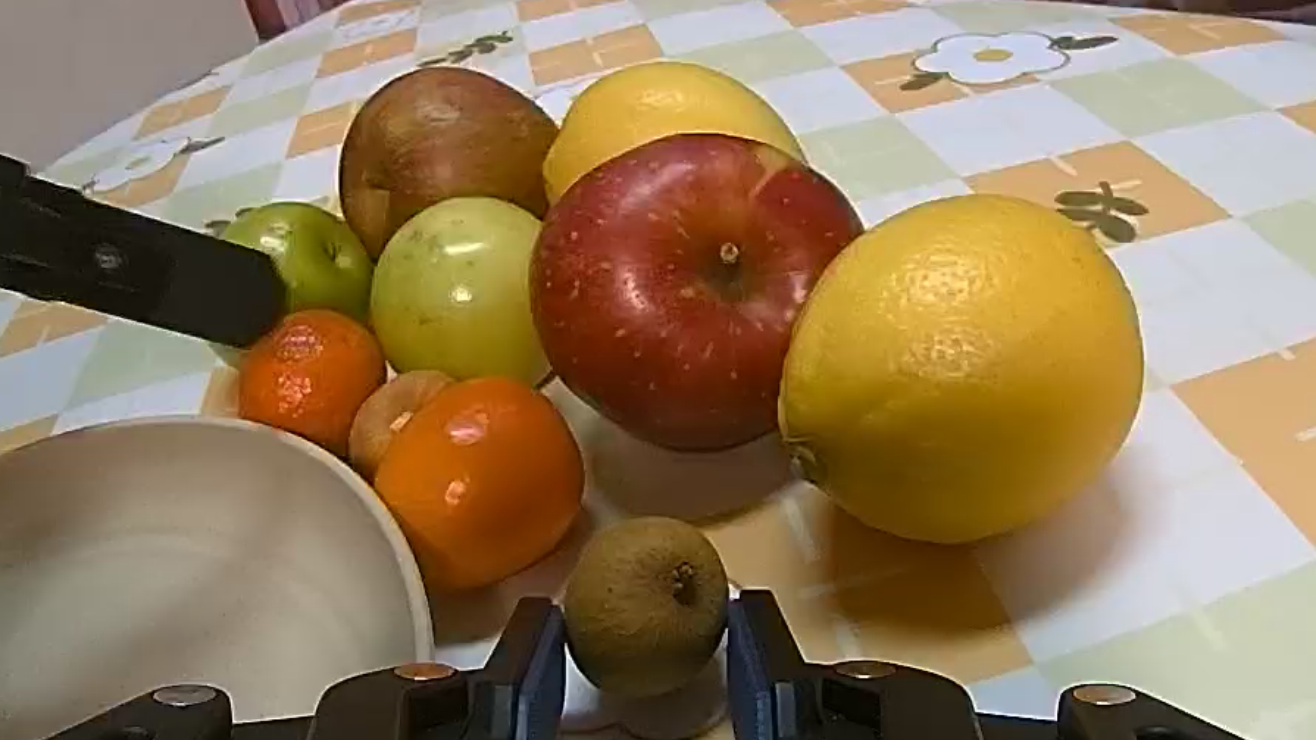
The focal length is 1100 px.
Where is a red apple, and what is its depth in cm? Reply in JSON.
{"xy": [693, 287], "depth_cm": 19.8}
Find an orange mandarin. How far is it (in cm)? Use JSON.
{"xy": [480, 481], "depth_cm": 18.8}
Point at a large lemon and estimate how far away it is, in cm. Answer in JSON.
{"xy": [965, 368], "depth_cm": 15.8}
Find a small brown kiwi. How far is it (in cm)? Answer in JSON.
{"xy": [649, 603], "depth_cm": 13.9}
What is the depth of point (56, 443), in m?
0.23
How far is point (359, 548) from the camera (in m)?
0.19
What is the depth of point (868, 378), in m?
0.16
